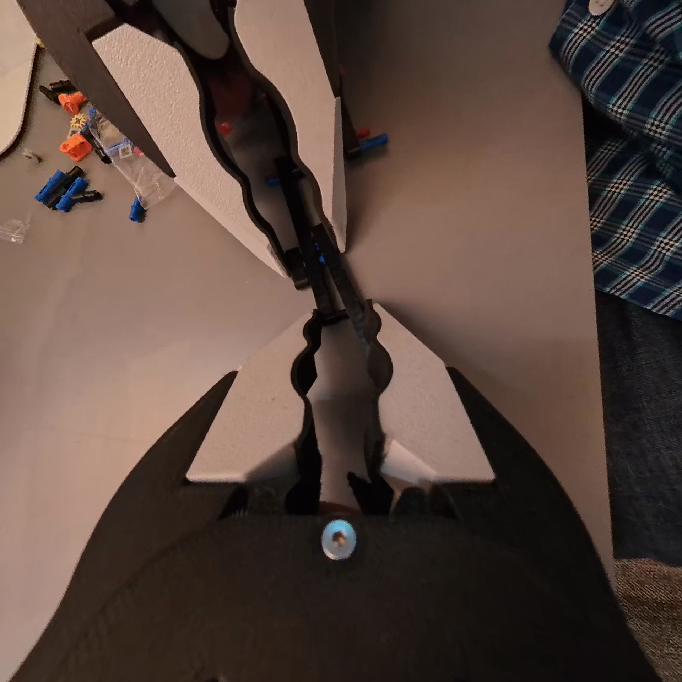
### Depth of the spot at pixel (185, 115) from the viewer?
about 106 millimetres

### i need the depth for the spot at pixel (494, 203)
about 155 millimetres

### Which is at less depth: the spot at pixel (242, 215) or the spot at pixel (291, 385)?
the spot at pixel (291, 385)

